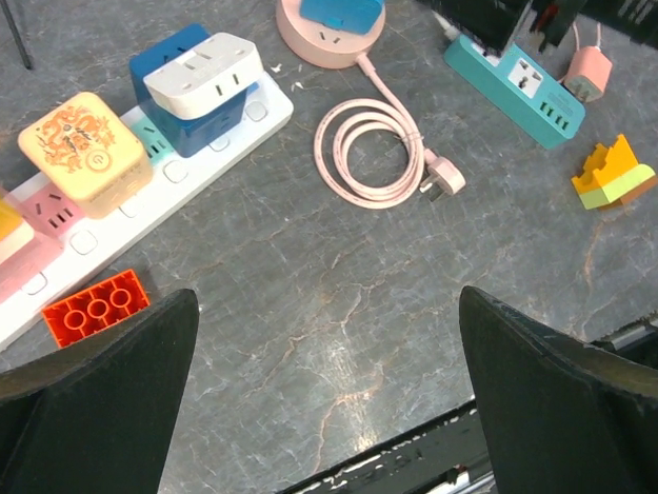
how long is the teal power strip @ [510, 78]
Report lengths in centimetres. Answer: about 15.7 centimeters
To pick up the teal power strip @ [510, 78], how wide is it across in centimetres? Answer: about 5.6 centimeters
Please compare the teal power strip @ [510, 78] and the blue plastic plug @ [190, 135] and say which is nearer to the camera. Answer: the blue plastic plug
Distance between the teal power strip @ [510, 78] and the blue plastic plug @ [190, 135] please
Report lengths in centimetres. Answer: about 32.7 centimeters
